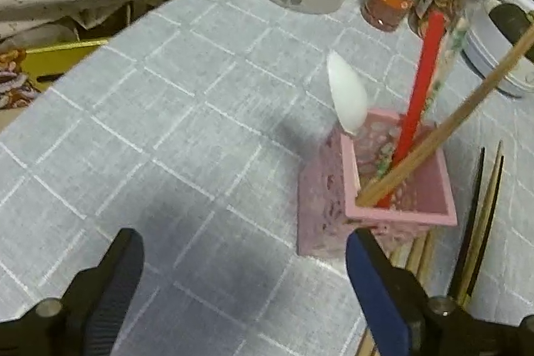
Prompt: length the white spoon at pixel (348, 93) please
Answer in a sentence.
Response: The length of the white spoon at pixel (348, 93) is about 44 millimetres.

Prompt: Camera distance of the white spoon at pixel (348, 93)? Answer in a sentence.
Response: The camera is separated from the white spoon at pixel (348, 93) by 189 millimetres.

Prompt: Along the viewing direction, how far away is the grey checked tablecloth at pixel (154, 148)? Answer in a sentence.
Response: From where the picture was taken, the grey checked tablecloth at pixel (154, 148) is about 287 millimetres away.

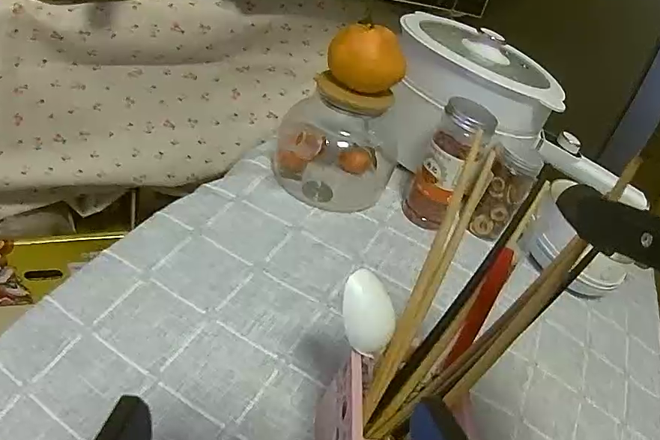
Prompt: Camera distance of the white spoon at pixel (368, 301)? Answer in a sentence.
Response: The camera is separated from the white spoon at pixel (368, 301) by 244 millimetres.

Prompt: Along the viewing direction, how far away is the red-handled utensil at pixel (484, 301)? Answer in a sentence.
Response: From where the picture was taken, the red-handled utensil at pixel (484, 301) is about 251 millimetres away.

